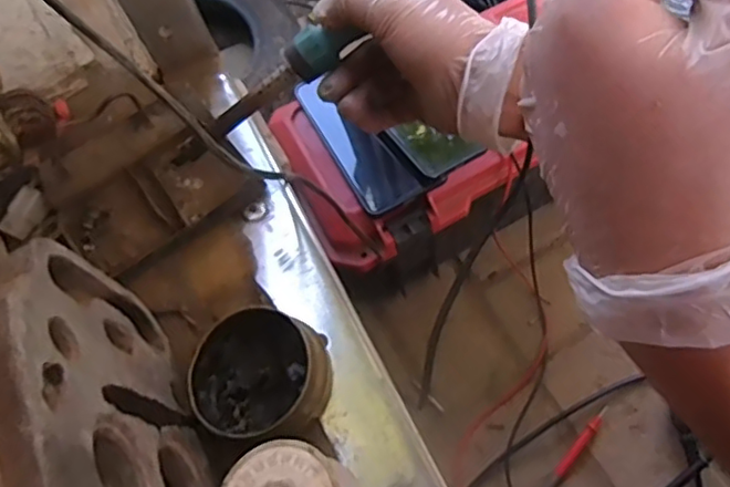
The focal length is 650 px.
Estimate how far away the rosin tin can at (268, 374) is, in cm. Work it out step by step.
Opposite edges: (188, 374), (332, 374)
Actual size ≈ 7.6 cm
Size in pixels = 332 - 188 = 144 px
Distance from the camera = focal length * actual size / size in pixels = 650 * 7.6 / 144 = 34.3 cm
